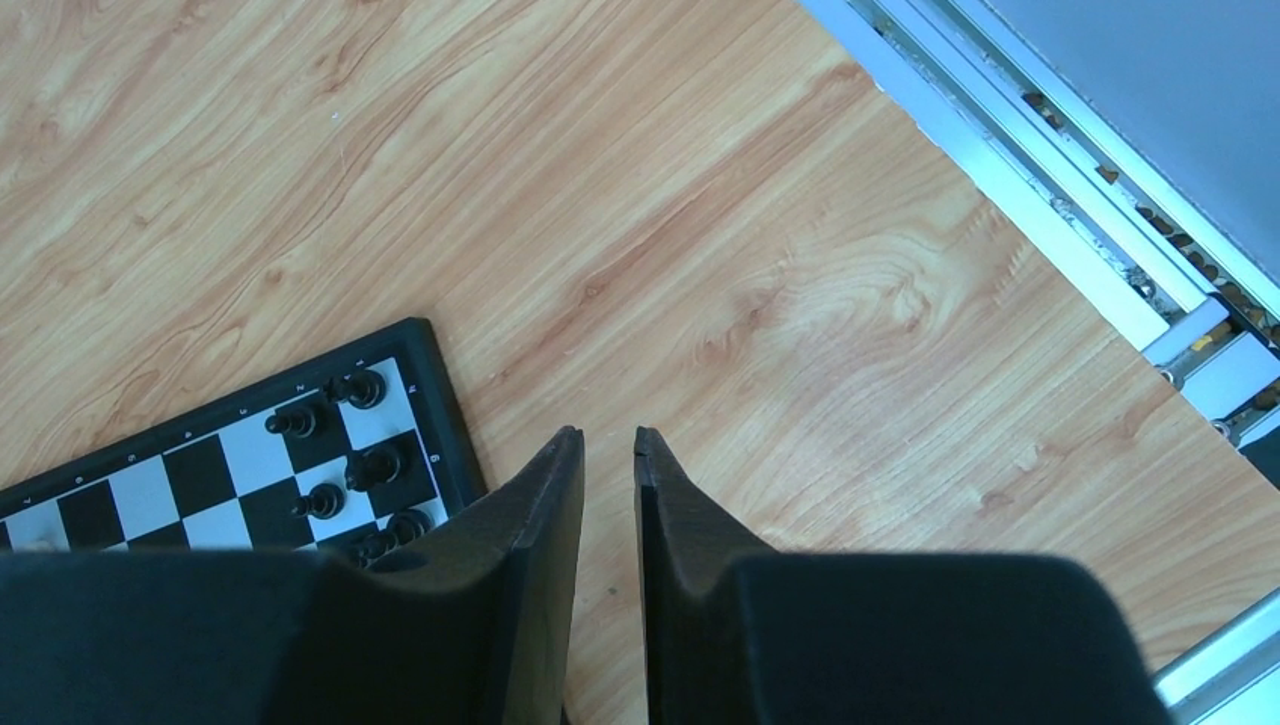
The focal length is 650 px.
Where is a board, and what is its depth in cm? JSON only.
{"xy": [198, 484], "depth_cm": 30.0}
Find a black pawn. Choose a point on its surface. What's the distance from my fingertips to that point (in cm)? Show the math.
Where the fingertips would meet: at (608, 444), depth ≈ 14.9 cm
Black pawn: at (317, 505), depth ≈ 28.2 cm
Ahead = object depth - fingertip depth = 28.2 - 14.9 = 13.3 cm
Right of the fingertips ≈ -13.2 cm
Down from the fingertips ≈ 4.5 cm
Distance = √(ahead² + right² + down²) = √(13.3² + (-13.2)² + 4.5²) = 19.3 cm
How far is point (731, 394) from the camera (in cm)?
27.4
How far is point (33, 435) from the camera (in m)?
0.337
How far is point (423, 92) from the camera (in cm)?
30.3
